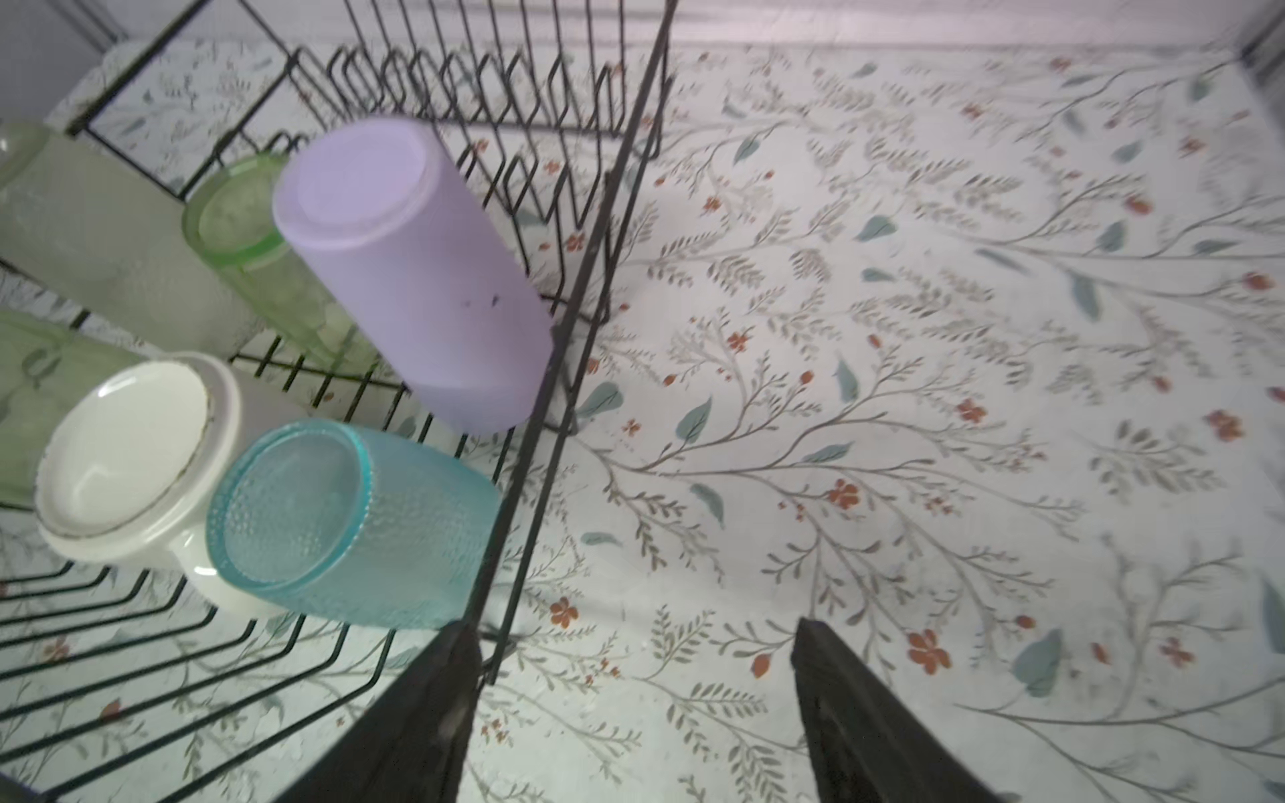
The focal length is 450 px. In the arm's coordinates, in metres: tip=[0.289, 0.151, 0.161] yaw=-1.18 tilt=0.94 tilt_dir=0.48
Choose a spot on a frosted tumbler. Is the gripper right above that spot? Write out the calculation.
Frosted tumbler: at (301, 506)
Spot straight below the gripper: (670, 639)
Error right in the image ≈ -0.126 m
Error up in the image ≈ 0.041 m
Image right, in the arm's axes = (cos(yaw), sin(yaw)) = (cos(-1.18), sin(-1.18)) = (0.381, -0.925)
Image up, in the arm's axes = (-sin(yaw), cos(yaw)) = (0.925, 0.381)
Move = error right · image right + error up · image up = -0.126 · (0.381, -0.925) + 0.041 · (0.925, 0.381) = (-0.010, 0.132) m
New position = tip + move = (0.289, 0.151) + (-0.010, 0.132) = (0.279, 0.283) m
Length of the move = √((-0.010)² + 0.132²) = 0.132 m
Lined up (within 0.02 m)? 0.132 ≥ 0.02, so no
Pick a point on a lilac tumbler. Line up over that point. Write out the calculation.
Lilac tumbler: at (381, 219)
Spot straight below the gripper: (670, 639)
Error right in the image ≈ -0.083 m
Error up in the image ≈ 0.118 m
Image right, in the arm's axes = (cos(yaw), sin(yaw)) = (cos(-1.18), sin(-1.18)) = (0.381, -0.925)
Image up, in the arm's axes = (-sin(yaw), cos(yaw)) = (0.925, 0.381)
Move = error right · image right + error up · image up = -0.083 · (0.381, -0.925) + 0.118 · (0.925, 0.381) = (0.078, 0.122) m
New position = tip + move = (0.289, 0.151) + (0.078, 0.122) = (0.367, 0.273) m
Length of the move = √(0.078² + 0.122²) = 0.145 m
Lined up to begin with (within 0.02 m)? 0.145 ≥ 0.02, so no
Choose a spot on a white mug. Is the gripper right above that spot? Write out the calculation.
White mug: at (140, 453)
Spot straight below the gripper: (670, 639)
Error right in the image ≈ -0.203 m
Error up in the image ≈ 0.063 m
Image right, in the arm's axes = (cos(yaw), sin(yaw)) = (cos(-1.18), sin(-1.18)) = (0.381, -0.925)
Image up, in the arm's axes = (-sin(yaw), cos(yaw)) = (0.925, 0.381)
Move = error right · image right + error up · image up = -0.203 · (0.381, -0.925) + 0.063 · (0.925, 0.381) = (-0.019, 0.212) m
New position = tip + move = (0.289, 0.151) + (-0.019, 0.212) = (0.270, 0.363) m
Length of the move = √((-0.019)² + 0.212²) = 0.213 m
Lined up (within 0.02 m)? 0.213 ≥ 0.02, so no
